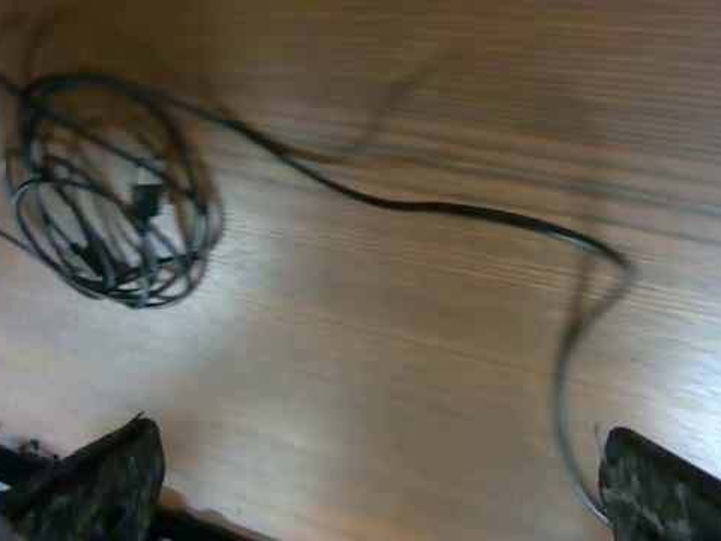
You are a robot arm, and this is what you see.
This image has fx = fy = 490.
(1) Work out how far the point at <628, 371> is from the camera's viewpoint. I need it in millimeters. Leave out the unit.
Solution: 200
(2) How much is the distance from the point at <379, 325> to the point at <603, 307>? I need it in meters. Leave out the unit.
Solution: 0.102
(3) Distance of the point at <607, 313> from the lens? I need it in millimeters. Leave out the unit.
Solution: 191
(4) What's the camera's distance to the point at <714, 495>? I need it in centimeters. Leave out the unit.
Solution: 6.4
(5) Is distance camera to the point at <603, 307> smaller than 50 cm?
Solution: yes
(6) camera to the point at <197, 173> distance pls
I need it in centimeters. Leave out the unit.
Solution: 23.8
